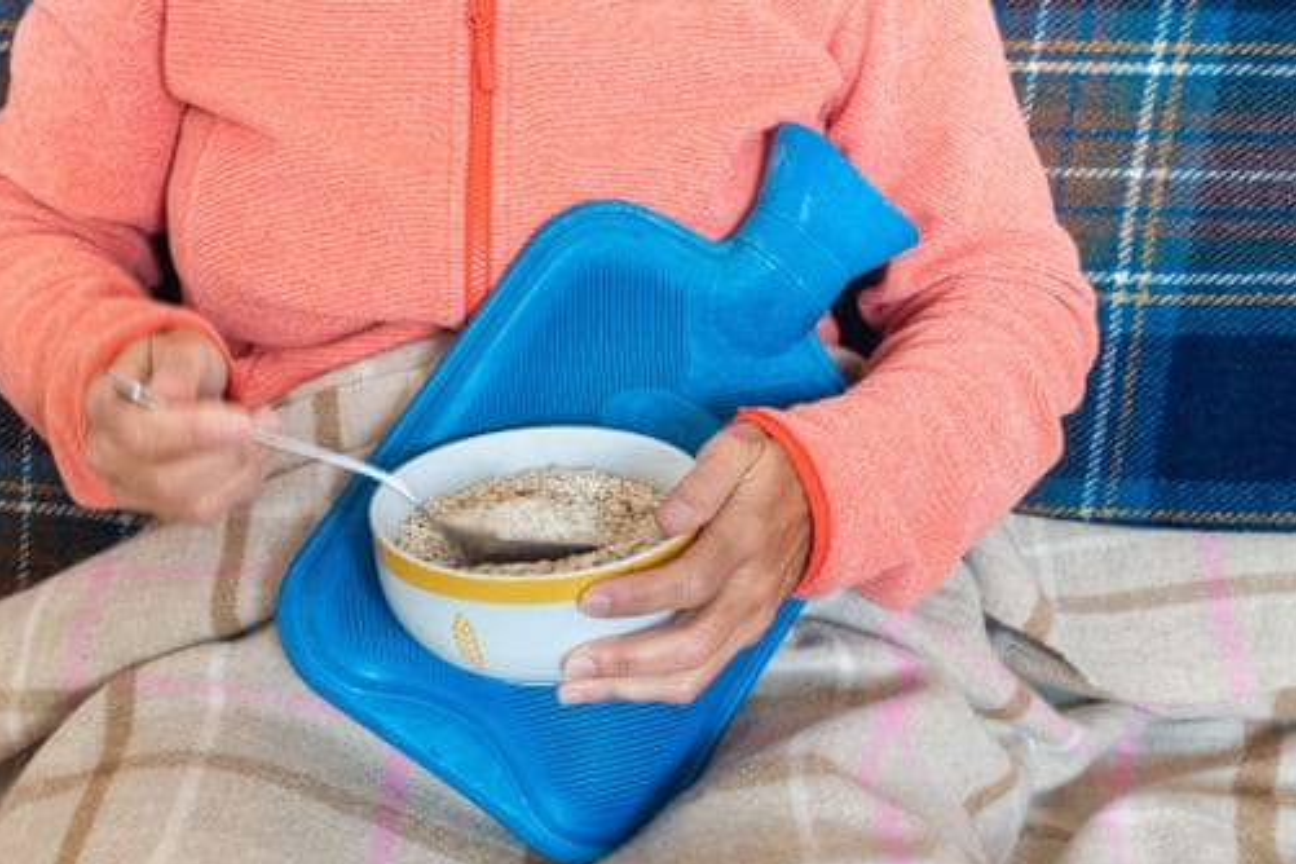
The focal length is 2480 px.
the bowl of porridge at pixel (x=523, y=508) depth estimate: 102.7 cm.
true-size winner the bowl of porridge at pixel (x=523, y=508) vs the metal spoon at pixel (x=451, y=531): The metal spoon.
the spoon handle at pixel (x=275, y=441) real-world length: 13.2 cm.
